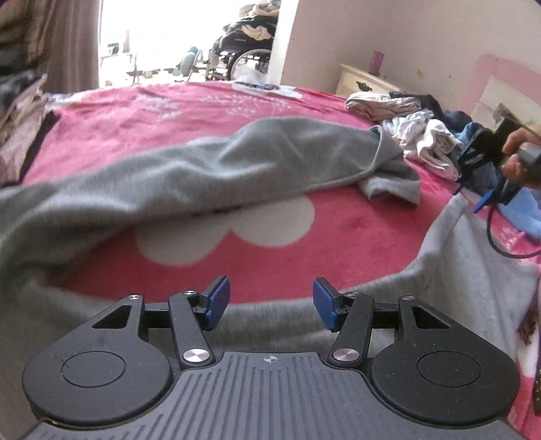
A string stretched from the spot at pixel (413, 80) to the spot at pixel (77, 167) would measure 70.3 in.
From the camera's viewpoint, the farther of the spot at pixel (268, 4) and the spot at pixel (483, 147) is the spot at pixel (268, 4).
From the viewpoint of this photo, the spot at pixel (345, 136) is 14.6 in away.
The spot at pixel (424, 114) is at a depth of 21.3 in.
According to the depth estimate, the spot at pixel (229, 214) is 10.1 in from the camera.
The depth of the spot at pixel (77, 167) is 10.9 in.
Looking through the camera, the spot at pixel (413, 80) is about 51.0 in away.
